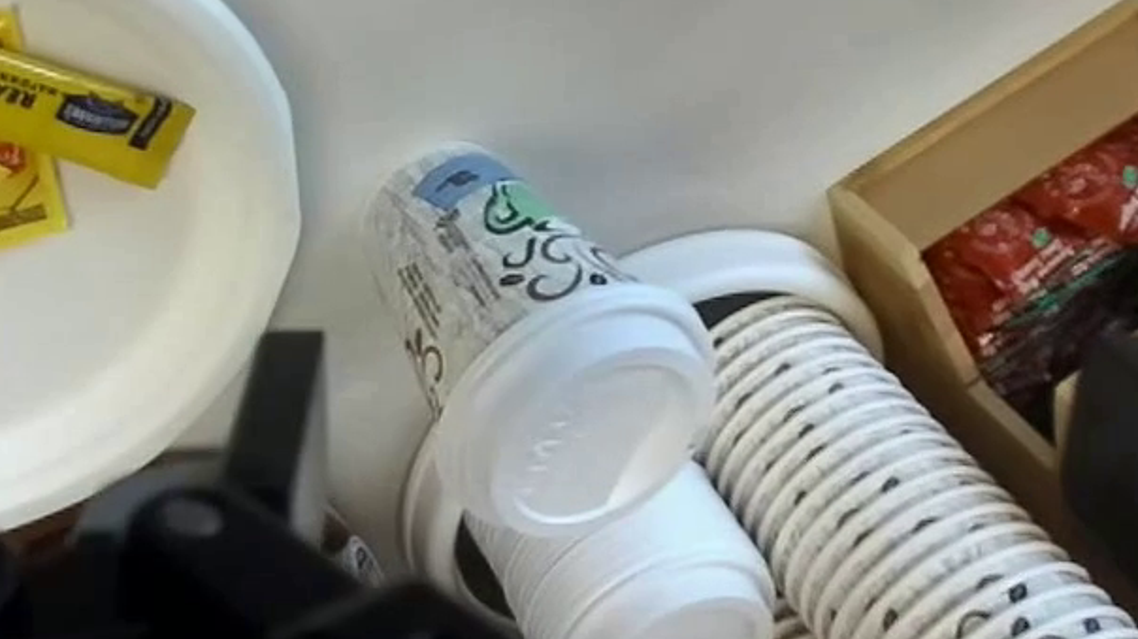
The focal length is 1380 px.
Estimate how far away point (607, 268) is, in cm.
41.4
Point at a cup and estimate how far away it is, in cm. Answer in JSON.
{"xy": [554, 351], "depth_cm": 38.6}
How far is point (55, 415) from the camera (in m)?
0.47
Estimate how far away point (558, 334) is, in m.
0.39
